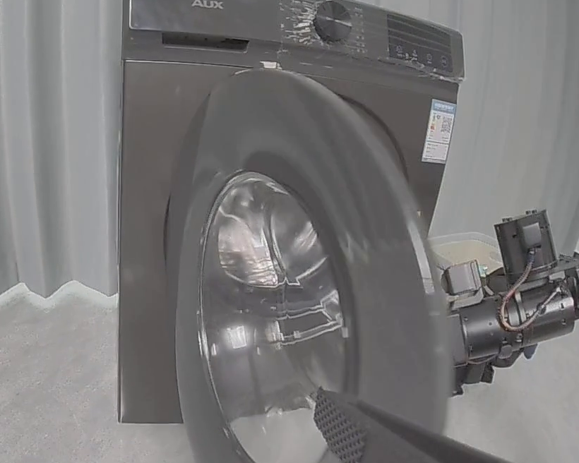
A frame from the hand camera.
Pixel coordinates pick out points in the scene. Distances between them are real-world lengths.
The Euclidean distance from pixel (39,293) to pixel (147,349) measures 639 mm.
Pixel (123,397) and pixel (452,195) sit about 1464 mm from each other.
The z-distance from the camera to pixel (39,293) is 976 mm.
